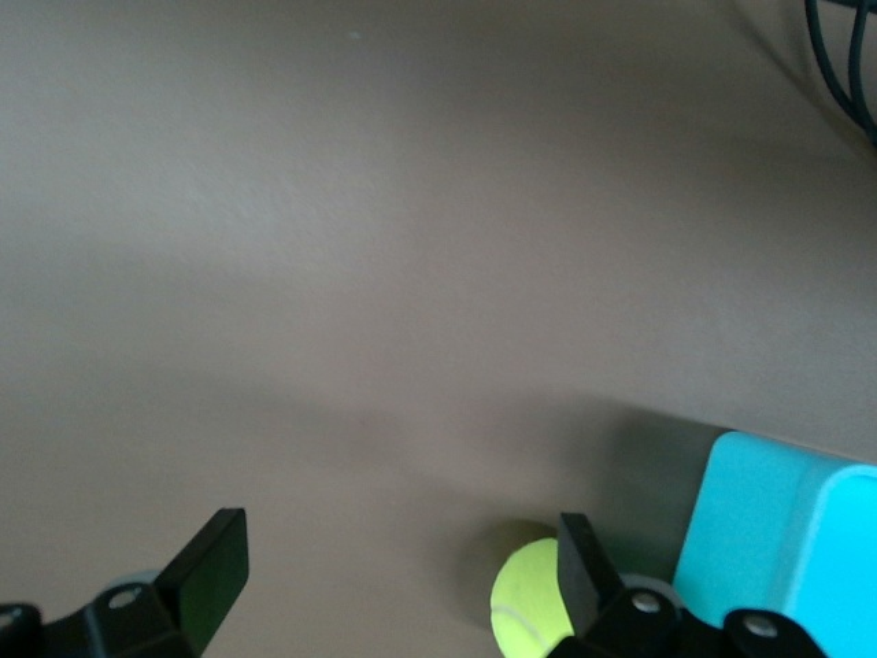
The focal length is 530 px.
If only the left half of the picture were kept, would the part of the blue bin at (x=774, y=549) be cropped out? yes
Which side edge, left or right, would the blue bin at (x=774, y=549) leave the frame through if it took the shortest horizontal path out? right
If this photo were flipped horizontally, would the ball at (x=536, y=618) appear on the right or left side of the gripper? left
